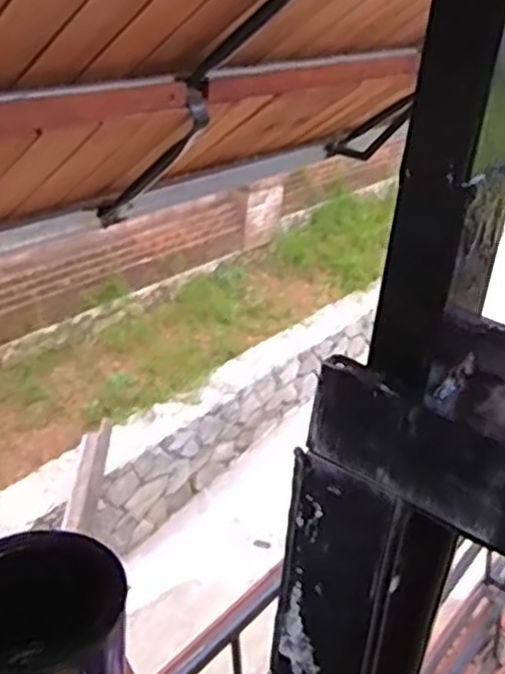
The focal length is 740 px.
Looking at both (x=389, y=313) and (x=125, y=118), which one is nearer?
(x=389, y=313)

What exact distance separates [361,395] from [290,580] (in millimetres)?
118

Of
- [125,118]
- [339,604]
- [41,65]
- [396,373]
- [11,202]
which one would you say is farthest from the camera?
[11,202]

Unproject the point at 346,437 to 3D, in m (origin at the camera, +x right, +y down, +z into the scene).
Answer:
(0.040, 0.043, 0.320)

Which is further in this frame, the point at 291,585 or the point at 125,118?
the point at 125,118

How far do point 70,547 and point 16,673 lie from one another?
0.09 m

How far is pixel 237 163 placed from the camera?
132.3 centimetres

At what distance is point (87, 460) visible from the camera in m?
1.48

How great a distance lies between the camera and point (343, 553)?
1.143 ft

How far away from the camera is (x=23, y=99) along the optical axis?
0.74 meters

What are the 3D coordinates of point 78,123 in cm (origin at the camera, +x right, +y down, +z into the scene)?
(-18.7, -23.0, 78.6)

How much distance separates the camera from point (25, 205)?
3.196 ft

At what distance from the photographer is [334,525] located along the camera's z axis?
0.35m

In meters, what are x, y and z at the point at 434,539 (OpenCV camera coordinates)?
(0.086, 0.094, 0.353)

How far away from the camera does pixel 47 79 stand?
0.77m

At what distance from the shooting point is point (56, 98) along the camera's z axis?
757mm

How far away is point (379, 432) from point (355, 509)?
50 millimetres

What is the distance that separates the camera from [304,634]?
0.39m

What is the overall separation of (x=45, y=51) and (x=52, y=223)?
1.169 ft

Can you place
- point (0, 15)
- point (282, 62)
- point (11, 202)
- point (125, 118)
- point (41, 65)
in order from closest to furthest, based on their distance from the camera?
1. point (0, 15)
2. point (41, 65)
3. point (125, 118)
4. point (11, 202)
5. point (282, 62)

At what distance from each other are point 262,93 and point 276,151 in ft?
1.22

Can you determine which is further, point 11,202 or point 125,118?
point 11,202

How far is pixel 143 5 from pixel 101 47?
7.5cm
